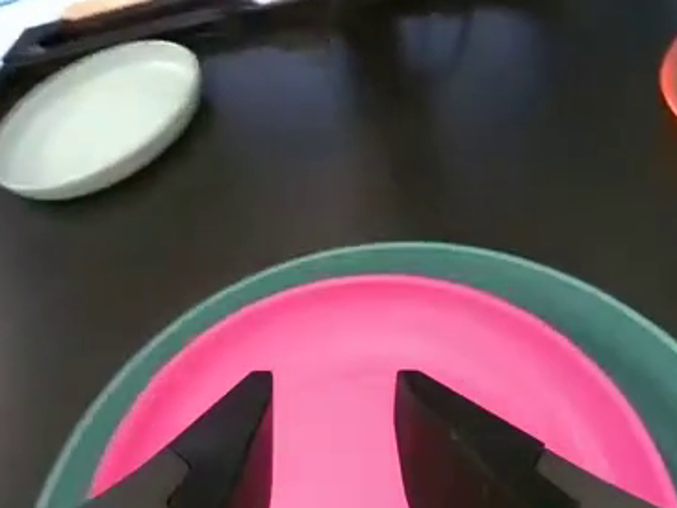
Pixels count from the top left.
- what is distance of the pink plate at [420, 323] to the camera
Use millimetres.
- Roughly 252 mm
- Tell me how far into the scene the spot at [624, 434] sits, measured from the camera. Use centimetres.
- Roughly 20.1 cm
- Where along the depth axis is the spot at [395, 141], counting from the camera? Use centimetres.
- Roughly 38.3 cm
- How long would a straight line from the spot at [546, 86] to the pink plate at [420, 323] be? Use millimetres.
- Roughly 207 mm
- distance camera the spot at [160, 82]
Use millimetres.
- Roughly 502 mm
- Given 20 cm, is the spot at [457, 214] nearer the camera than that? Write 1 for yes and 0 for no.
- 0
